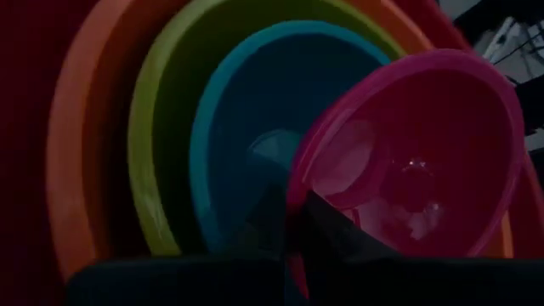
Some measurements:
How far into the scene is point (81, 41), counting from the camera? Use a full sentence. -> Point (81, 41) sits 8.2 centimetres from the camera.
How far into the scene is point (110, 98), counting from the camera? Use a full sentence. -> Point (110, 98) sits 8.8 centimetres from the camera.
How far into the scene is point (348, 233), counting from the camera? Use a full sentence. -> Point (348, 233) sits 7.0 centimetres from the camera.
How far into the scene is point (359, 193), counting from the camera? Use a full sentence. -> Point (359, 193) sits 14.8 centimetres from the camera.
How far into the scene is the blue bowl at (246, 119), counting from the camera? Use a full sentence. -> The blue bowl at (246, 119) sits 13.9 centimetres from the camera.
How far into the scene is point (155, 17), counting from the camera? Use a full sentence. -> Point (155, 17) sits 10.2 centimetres from the camera.
